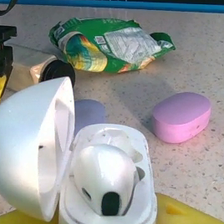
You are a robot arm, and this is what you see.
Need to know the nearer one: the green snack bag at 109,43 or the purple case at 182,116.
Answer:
The purple case
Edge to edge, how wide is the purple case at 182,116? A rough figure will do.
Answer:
0.05 meters
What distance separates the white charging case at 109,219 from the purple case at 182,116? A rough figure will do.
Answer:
0.23 meters
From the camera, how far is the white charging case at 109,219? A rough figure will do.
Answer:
0.06 meters
